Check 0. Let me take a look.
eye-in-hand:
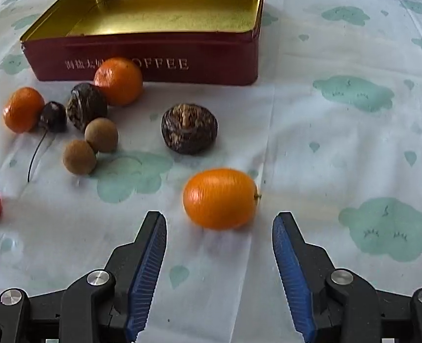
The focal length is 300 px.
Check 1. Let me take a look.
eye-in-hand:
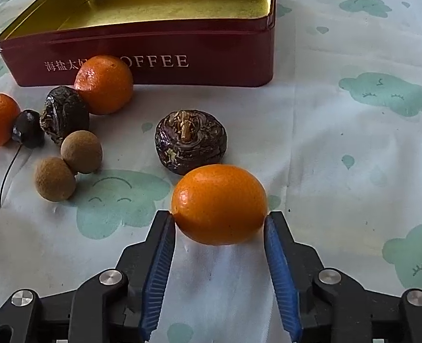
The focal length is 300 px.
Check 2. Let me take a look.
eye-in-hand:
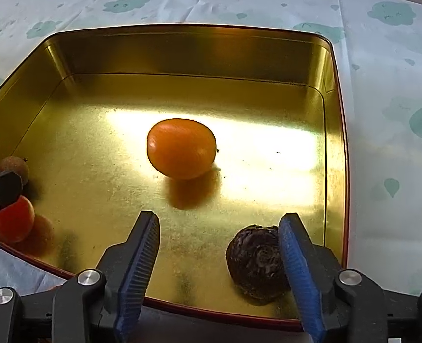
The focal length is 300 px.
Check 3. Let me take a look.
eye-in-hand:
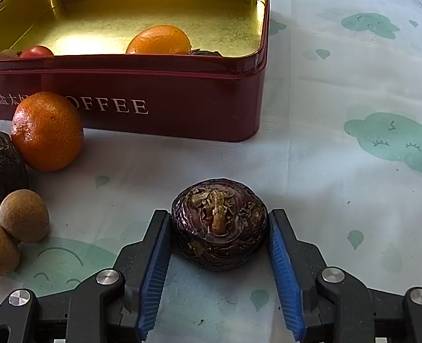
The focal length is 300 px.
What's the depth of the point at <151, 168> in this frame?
15.0cm from the camera.
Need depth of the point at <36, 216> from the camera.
The depth is 11.9cm.
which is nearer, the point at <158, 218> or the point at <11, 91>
I'd say the point at <158, 218>.
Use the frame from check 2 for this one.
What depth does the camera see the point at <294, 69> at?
Roughly 20.8cm from the viewpoint.
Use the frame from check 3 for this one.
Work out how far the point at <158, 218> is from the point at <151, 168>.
4.1cm or so.
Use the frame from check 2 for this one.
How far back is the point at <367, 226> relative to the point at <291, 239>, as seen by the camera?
Something like 5.4cm.
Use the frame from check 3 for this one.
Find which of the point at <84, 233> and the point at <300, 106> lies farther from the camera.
That would be the point at <300, 106>.
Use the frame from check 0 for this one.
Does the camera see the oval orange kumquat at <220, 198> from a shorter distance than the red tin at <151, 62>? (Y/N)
Y
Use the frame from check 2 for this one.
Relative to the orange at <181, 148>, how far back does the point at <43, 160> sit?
Looks like 4.2cm.
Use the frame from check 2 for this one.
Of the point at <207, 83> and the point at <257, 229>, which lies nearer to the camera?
The point at <257, 229>, by the look of it.
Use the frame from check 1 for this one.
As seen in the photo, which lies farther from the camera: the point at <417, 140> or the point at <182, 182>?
The point at <417, 140> is the farther one.
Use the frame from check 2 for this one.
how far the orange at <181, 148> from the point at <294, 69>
Just about 10.9cm.
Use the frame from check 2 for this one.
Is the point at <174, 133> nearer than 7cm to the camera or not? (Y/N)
N
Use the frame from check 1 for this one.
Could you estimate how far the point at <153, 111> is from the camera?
Looks like 19.4cm.
